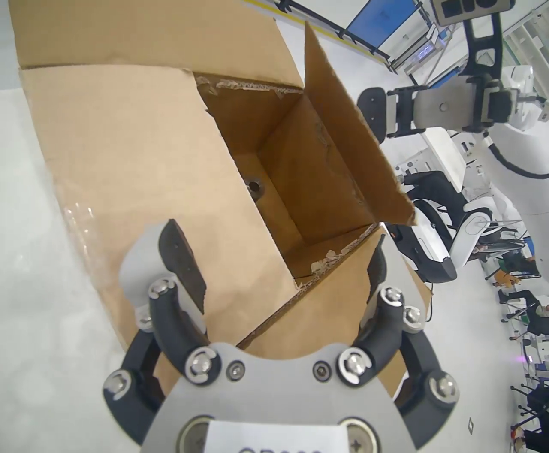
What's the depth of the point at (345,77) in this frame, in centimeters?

258.8 centimeters

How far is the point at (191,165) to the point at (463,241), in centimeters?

201.7 centimeters

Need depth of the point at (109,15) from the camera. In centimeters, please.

15.0 centimeters

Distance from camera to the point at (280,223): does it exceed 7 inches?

yes

